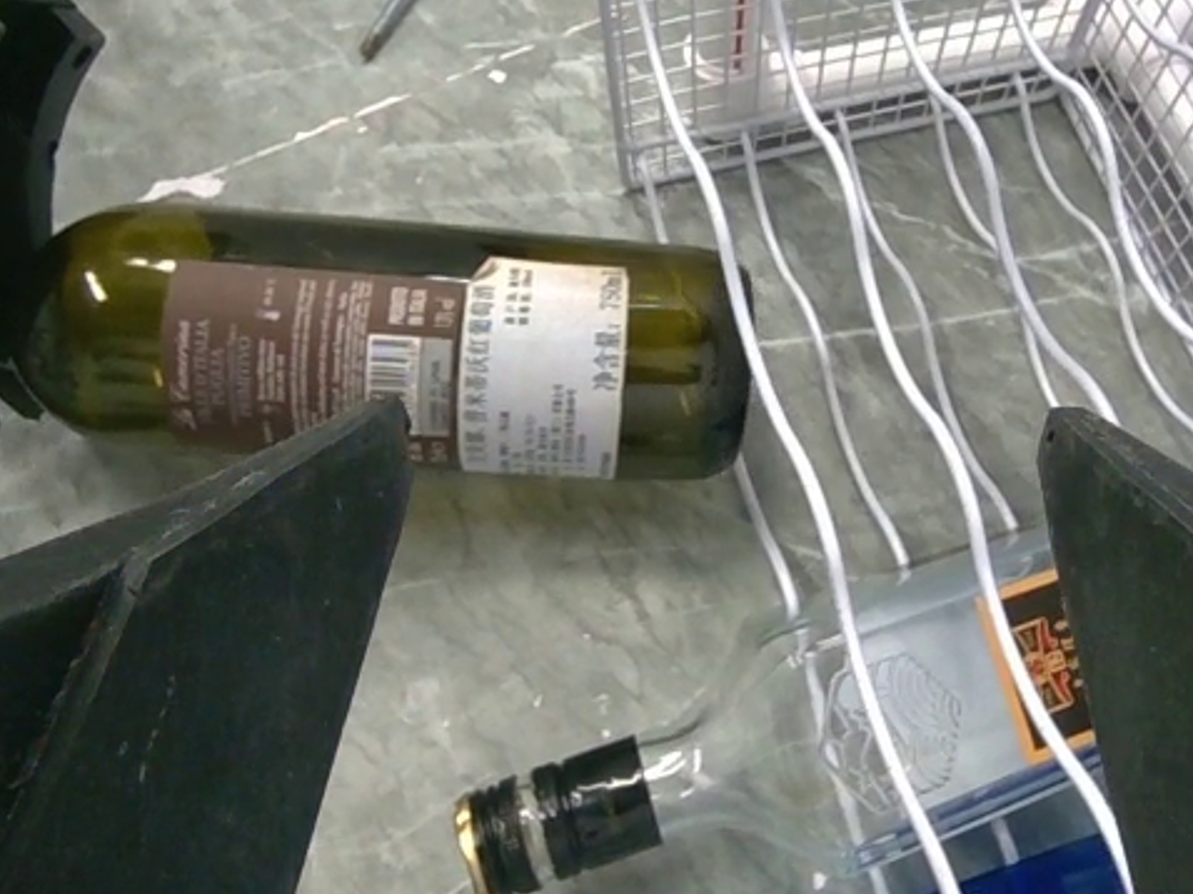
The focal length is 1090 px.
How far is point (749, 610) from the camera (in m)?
0.367
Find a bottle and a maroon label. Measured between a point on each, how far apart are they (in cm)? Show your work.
Bottle: pixel (223, 325), depth ≈ 29.6 cm
Maroon label: pixel (288, 340), depth ≈ 29.9 cm
Gap in the image plane ≈ 1.7 cm
Depth gap = 29.9 − 29.6 = 0.3 cm
Distance = √(gap in the image plane² + depth gap²) = √(1.7² + 0.3²) = 1.7 cm
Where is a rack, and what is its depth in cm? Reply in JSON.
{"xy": [1024, 28], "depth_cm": 36.6}
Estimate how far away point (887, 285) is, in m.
0.429
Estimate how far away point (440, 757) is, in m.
0.339
